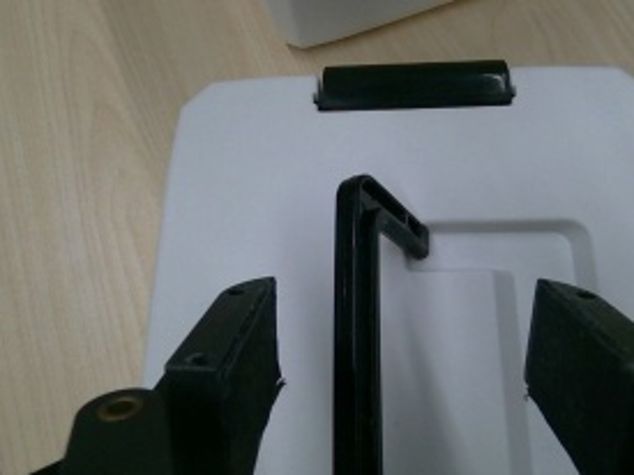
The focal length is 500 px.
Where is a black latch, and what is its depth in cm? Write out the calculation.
Pixel: (413, 84)
Edges: (318, 89), (510, 82)
Apparent span = √((510 − 318)² + (89 − 82)²) = 192 px
Physical span ≈ 6.8 cm
Depth = focal length × physical span ÷ apparent span = 500 × 6.8 ÷ 192 = 17.7 cm
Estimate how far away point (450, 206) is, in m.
0.166
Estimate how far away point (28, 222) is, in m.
0.206
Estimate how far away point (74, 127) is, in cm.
21.7
